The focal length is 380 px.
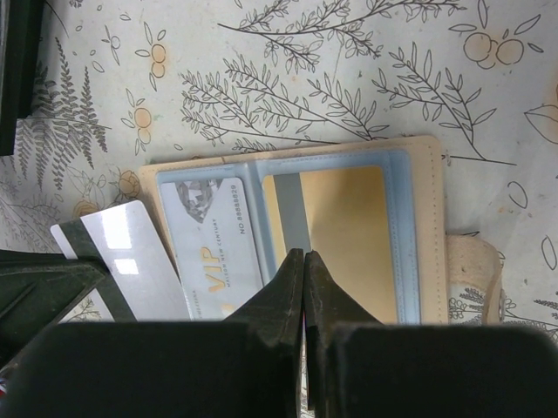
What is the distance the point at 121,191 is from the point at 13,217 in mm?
140

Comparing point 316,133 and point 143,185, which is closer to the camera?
point 316,133

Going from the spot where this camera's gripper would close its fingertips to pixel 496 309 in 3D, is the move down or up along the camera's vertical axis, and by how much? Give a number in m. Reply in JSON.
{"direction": "down", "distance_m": 0.021}

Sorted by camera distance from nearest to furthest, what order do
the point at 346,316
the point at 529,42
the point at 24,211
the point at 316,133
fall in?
the point at 346,316, the point at 529,42, the point at 316,133, the point at 24,211

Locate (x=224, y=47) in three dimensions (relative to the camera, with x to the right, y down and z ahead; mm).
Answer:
(-25, -75, 177)

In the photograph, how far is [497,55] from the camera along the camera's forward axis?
0.404 feet

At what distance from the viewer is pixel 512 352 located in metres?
0.030

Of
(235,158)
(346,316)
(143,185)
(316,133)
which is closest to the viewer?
(346,316)

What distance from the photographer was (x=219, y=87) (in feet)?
0.604

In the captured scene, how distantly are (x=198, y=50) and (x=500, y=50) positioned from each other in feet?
0.431

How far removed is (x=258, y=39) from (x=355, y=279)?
113mm

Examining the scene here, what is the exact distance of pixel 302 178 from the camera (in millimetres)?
162

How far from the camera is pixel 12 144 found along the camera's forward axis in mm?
240

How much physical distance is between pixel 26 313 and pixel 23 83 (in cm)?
13.9

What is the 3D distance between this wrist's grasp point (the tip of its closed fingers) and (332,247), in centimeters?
2.0

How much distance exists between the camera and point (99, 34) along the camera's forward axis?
0.214 metres

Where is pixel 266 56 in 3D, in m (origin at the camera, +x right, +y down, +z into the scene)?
(-0.005, -0.067, 0.167)

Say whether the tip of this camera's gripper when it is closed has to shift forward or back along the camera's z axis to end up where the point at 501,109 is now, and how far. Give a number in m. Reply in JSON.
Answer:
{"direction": "back", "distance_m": 0.022}

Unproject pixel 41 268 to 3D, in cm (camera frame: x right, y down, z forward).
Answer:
(-13.2, 3.3, 21.8)

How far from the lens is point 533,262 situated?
0.134 metres

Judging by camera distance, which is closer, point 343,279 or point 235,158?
point 343,279

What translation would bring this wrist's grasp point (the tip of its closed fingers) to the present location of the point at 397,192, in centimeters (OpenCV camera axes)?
(3.6, -2.6, -0.3)

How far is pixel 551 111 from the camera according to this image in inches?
4.70

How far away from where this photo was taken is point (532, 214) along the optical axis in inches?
5.12

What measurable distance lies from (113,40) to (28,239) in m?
0.193

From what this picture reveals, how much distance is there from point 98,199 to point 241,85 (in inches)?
5.39

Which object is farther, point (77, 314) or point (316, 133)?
point (77, 314)
